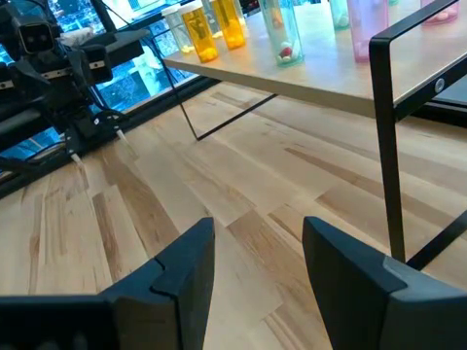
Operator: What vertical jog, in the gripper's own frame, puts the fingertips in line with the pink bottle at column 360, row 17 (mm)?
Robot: 79 up
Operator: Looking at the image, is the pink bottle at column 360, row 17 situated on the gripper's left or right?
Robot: right
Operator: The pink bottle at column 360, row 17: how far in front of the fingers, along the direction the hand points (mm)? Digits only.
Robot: 123
